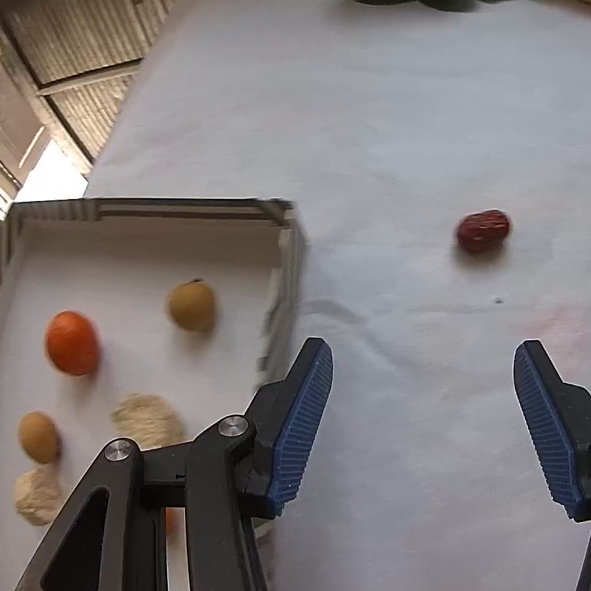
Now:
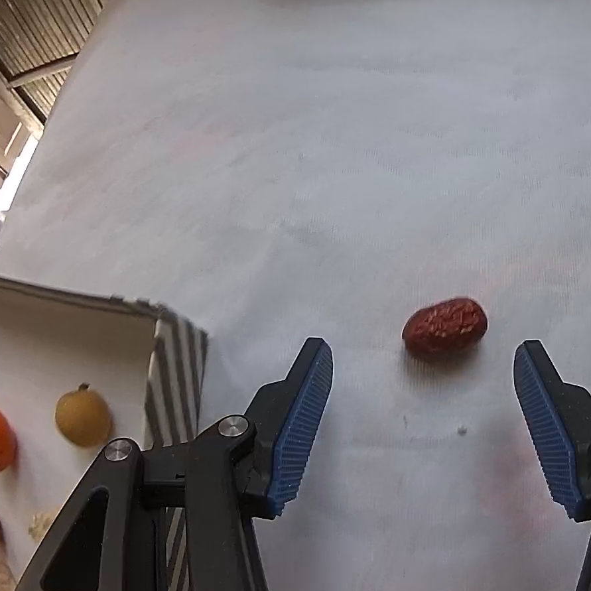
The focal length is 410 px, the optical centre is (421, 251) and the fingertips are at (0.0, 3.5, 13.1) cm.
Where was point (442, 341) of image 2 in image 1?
[484, 232]
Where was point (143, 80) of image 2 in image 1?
[224, 77]
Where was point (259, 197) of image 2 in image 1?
[344, 154]
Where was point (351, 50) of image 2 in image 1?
[399, 61]
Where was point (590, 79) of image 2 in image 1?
[575, 83]
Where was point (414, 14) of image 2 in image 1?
[443, 36]
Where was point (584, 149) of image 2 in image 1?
[572, 128]
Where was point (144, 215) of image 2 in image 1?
[245, 167]
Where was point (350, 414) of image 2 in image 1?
[416, 290]
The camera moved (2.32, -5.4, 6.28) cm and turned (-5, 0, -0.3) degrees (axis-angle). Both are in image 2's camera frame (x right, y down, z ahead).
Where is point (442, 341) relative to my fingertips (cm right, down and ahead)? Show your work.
Match in image 1: (484, 232)
Lens distortion: small
Corrected for the turn = (484, 232) rotated by (5, 0, 0.3) degrees = (485, 196)
Disparity in y = 196 - 341 = -145 px
Pixels from centre = 196 - 251 = -55 px
Depth = (focal length × move down - pixels from centre × move ahead) / disparity = (410 × (-5.4) - (-55) × 6.28) / (-145) = (-2214 - (-345.4)) / (-145) = -1868.6 / (-145) = 12.9 cm
Right of the camera = (x - centre x) × depth / focal length = (442 - 421) × 12.9 / 410 = 0.7 cm
Down from the camera = (y - centre y) × depth / focal length = (341 - 251) × 12.9 / 410 = 2.8 cm
From the fingertips = (right, down, depth) - fingertips = (0.7, 2.8, 12.9) - (0.0, 3.5, 13.1) = (0.7, -0.7, -0.2) cm
Would closing now pinch that exact spot? yes
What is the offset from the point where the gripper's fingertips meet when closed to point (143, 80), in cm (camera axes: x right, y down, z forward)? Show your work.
Match in image 1: (224, 77)
Lens distortion: too large to triangulate
Estimated depth ≈ 19.4 cm
Right of the camera ≈ -17.2 cm
Down from the camera ≈ -10.6 cm
From the fingertips = (right, down, depth) - fingertips = (-17.2, -10.6, 19.4) - (0.0, 3.5, 13.1) = (-17.2, -14.1, 6.3) cm
Would closing now pinch that exact spot? no
